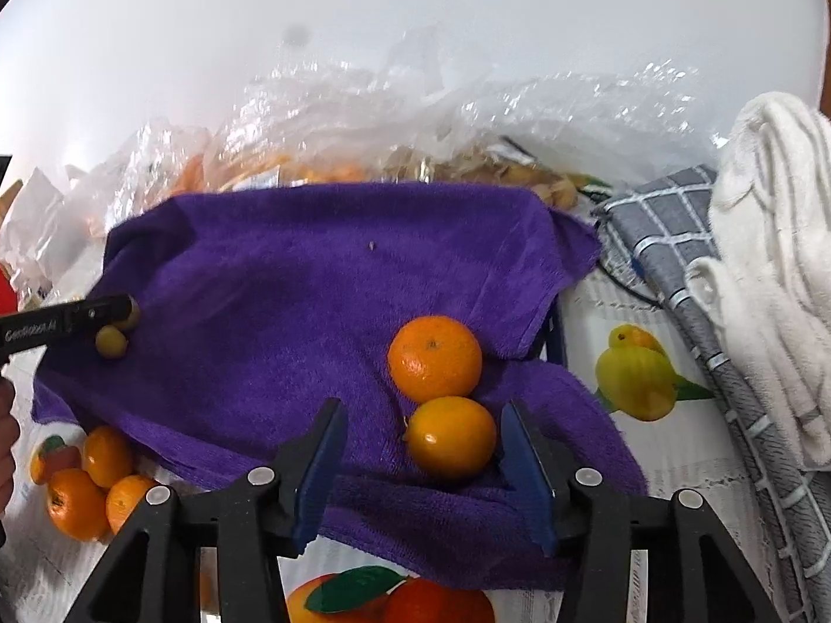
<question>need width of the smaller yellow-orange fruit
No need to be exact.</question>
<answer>About 3 centimetres, judging by the image.</answer>
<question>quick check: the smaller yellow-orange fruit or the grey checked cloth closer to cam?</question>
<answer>The smaller yellow-orange fruit, it seems.</answer>
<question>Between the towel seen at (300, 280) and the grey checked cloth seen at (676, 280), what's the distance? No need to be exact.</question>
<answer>They're about 23 centimetres apart.</answer>
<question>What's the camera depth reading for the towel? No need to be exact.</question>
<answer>The towel sits about 23 centimetres away.</answer>
